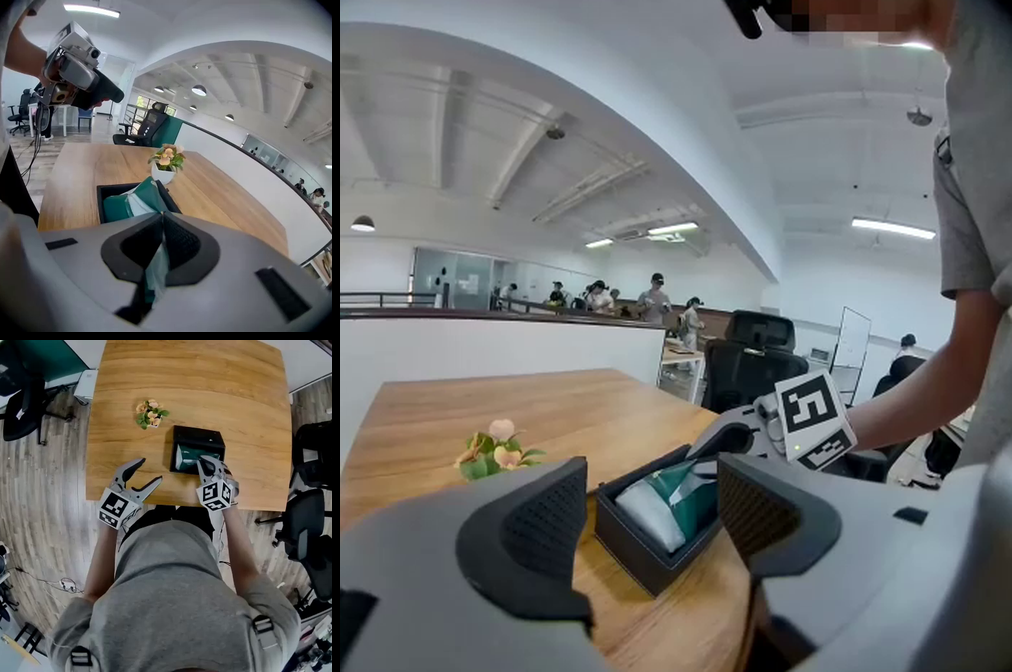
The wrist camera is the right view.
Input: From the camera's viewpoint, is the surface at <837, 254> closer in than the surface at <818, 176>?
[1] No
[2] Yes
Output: 1
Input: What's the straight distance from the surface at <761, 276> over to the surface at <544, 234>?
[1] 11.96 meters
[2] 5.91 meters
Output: 2
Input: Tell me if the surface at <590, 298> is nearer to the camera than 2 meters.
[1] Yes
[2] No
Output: 2
